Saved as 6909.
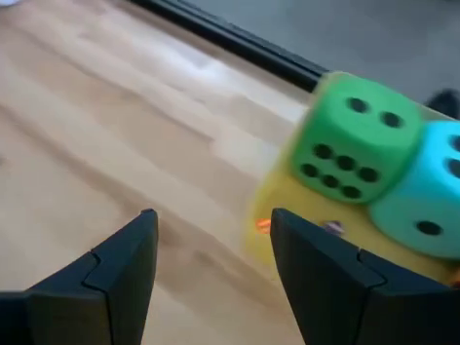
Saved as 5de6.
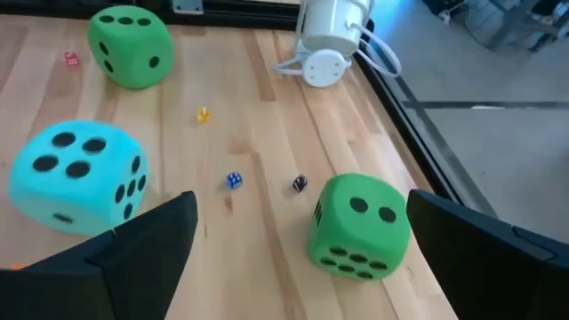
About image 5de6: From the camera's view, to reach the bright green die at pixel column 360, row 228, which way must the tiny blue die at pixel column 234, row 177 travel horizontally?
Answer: Right.
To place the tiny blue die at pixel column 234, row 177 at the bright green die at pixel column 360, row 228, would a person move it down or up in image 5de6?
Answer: Down.
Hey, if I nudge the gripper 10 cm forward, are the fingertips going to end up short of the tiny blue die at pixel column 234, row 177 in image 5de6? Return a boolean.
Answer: True
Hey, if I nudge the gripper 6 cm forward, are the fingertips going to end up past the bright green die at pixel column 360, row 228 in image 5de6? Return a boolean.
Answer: False
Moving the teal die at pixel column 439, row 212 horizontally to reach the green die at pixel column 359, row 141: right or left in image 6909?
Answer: Left.
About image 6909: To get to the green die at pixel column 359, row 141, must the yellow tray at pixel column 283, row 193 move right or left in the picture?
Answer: Right.
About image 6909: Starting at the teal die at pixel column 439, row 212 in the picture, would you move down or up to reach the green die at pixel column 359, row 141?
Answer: Up.
